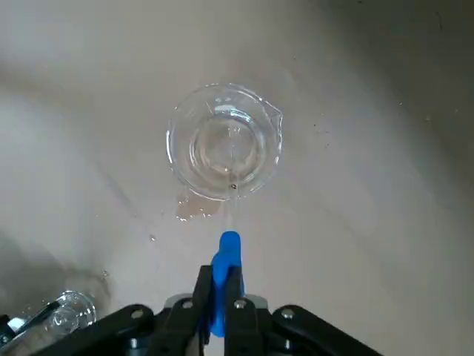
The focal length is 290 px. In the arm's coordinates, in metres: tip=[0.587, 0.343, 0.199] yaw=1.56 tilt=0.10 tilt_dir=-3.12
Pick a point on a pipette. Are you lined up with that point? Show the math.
Pipette: pixel (232, 212)
Where the gripper would land: (232, 222)
Error right in the picture ≈ 0.001 m
Error up in the picture ≈ 0.012 m
Picture right, in the arm's axes = (cos(yaw), sin(yaw)) = (cos(1.56), sin(1.56)) = (0.011, 1.000)
Picture up, in the arm's axes = (-sin(yaw), cos(yaw)) = (-1.000, 0.011)
Move = error right * picture right + error up * picture up = 0.001 * (0.011, 1.000) + 0.012 * (-1.000, 0.011) = (-0.012, 0.001) m
Target = tip + move = (0.587, 0.343) + (-0.012, 0.001) = (0.575, 0.344) m
Distance to move = sqrt((-0.012)^2 + 0.001^2) = 0.012 m
Lined up (within 0.02 m)? 0.012 < 0.02, so yes
